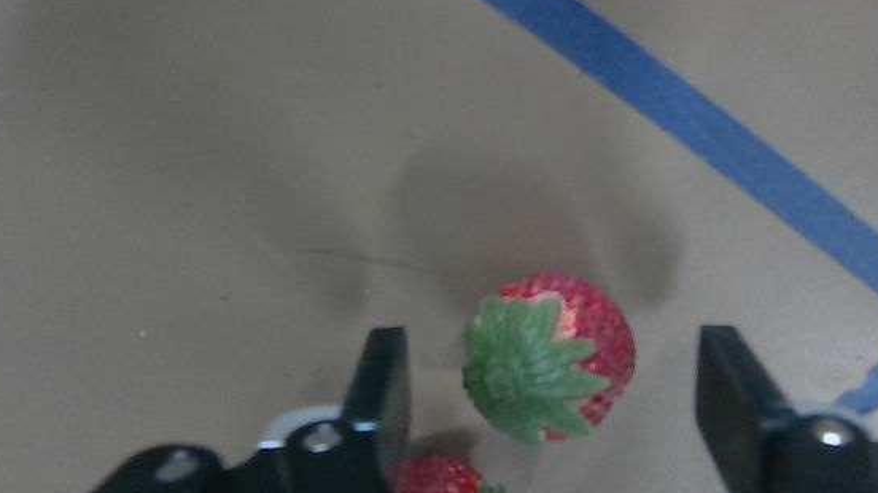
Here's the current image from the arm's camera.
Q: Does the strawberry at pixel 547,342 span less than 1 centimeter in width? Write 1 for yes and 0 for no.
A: 0
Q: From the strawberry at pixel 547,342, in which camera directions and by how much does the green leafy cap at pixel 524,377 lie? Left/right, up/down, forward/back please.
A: Left 0.4 centimeters, down 0.6 centimeters, forward 0.0 centimeters.
